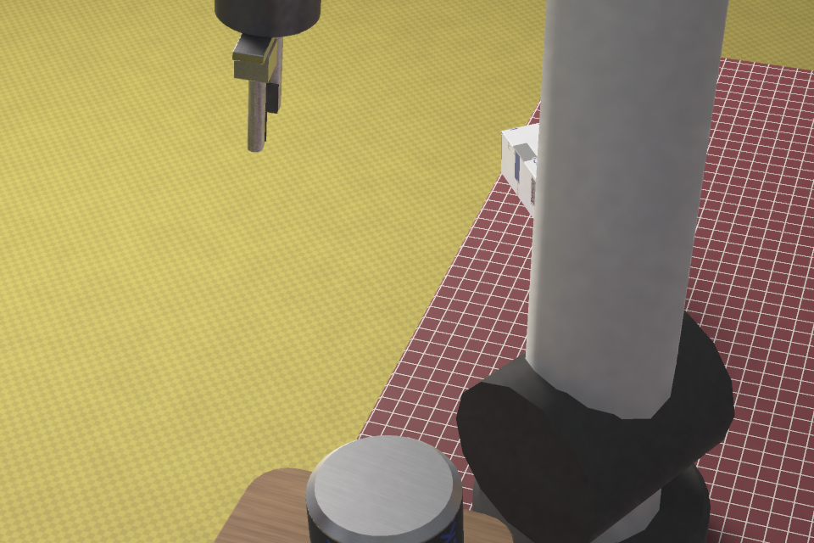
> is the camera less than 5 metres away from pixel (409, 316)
yes
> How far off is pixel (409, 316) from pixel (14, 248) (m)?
0.7 metres
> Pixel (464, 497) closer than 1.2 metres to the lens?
yes
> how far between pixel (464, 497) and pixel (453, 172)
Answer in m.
2.0 metres
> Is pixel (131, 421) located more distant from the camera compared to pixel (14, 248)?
no
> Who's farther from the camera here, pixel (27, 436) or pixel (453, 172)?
pixel (453, 172)
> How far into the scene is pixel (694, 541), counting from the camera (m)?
0.9 metres
